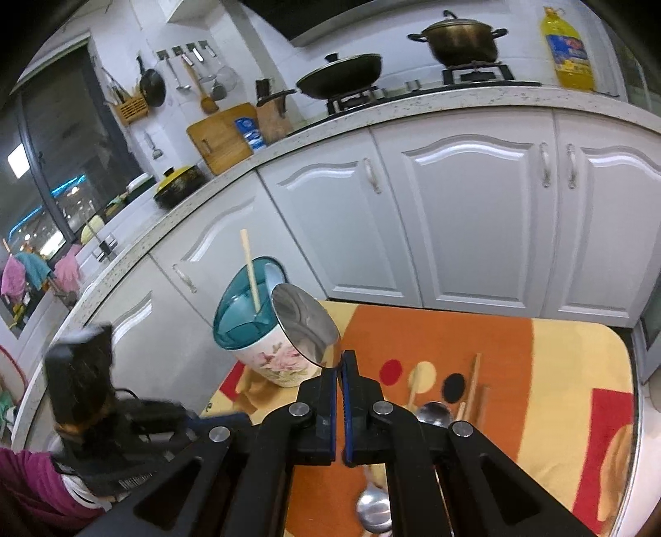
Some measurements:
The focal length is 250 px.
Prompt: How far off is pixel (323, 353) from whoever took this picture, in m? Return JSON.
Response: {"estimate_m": 0.112}

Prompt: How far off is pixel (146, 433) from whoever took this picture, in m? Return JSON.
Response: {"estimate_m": 0.146}

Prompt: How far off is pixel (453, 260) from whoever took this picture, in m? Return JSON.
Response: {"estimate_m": 0.692}

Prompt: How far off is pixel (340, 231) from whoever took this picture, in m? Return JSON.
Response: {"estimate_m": 0.842}

